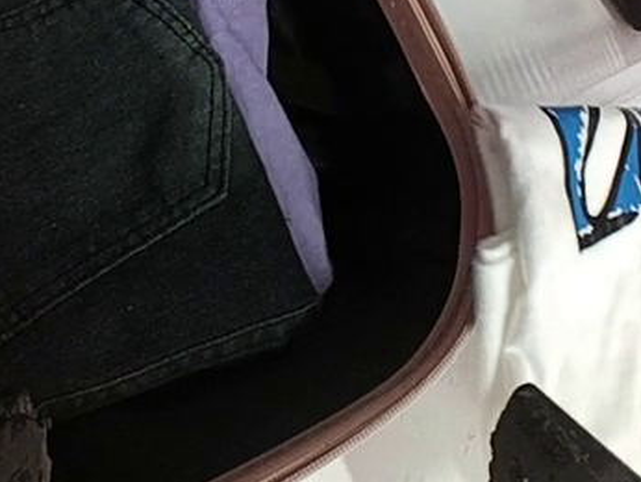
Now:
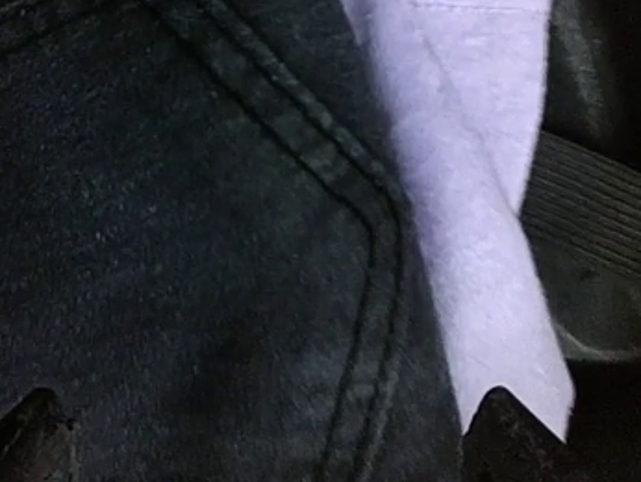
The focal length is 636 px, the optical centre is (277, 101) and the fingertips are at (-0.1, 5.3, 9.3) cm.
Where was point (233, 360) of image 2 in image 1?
[162, 123]
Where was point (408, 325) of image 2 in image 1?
[230, 104]
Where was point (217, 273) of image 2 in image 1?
[152, 87]
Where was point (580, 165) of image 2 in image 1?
[289, 62]
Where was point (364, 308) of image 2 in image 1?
[212, 93]
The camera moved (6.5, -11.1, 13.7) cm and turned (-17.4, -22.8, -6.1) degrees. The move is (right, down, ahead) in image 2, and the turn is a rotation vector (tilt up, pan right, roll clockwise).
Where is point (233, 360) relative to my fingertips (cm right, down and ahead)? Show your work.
Same point in image 1: (162, 123)
Lens distortion: large, but it has little effect on this depth
Corrected for the turn = (162, 123) rotated by (17.4, 22.8, 6.1) degrees = (430, -76)
Disparity in y = -76 − 360 = -436 px
Pixels from centre = -76 − 101 = -177 px
Depth = (focal length × move down − pixels from centre × move ahead) ÷ disparity = (636 × (-11.1) − (-177) × 13.7) ÷ (-436) = (-7059.6 − (-2424.9)) ÷ (-436) = -4634.7 ÷ (-436) = 10.6 cm
Right of the camera ≈ -0.8 cm
Down from the camera ≈ 4.6 cm
Offset = (right, down, depth) − fingertips = (-0.8, 4.6, 10.6) − (-0.1, 5.3, 9.3) = (-0.7, -0.7, 1.3) cm
Between the fingers? maybe
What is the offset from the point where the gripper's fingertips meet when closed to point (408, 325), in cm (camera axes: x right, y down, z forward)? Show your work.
Same point in image 1: (230, 104)
Lens distortion: large, but it has little effect on this depth
Corrected for the turn = (230, 104) rotated by (17.4, 22.8, 6.1) degrees = (508, -94)
Disparity in y = -94 − 325 = -419 px
Pixels from centre = -94 − 101 = -195 px
Depth = (focal length × move down − pixels from centre × move ahead) ÷ disparity = (636 × (-11.1) − (-195) × 13.7) ÷ (-419) = (-7059.6 − (-2671.5)) ÷ (-419) = -4388.1 ÷ (-419) = 10.5 cm
Right of the camera ≈ 2.3 cm
Down from the camera ≈ 3.9 cm
Offset = (right, down, depth) − fingertips = (2.3, 3.9, 10.5) − (-0.1, 5.3, 9.3) = (2.4, -1.4, 1.2) cm
Between the fingers? no
